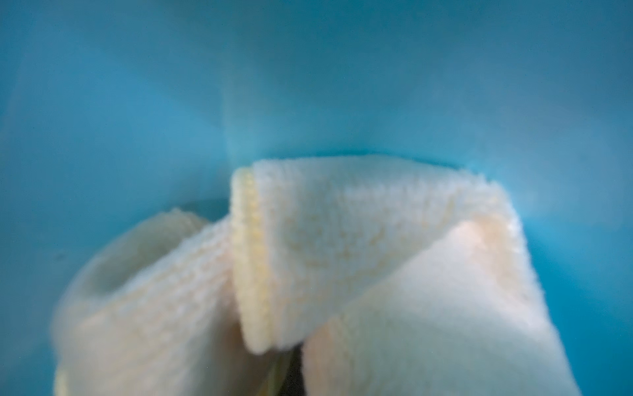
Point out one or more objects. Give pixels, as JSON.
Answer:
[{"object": "cloth", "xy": [343, 253]}]

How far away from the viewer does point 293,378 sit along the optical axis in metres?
0.078
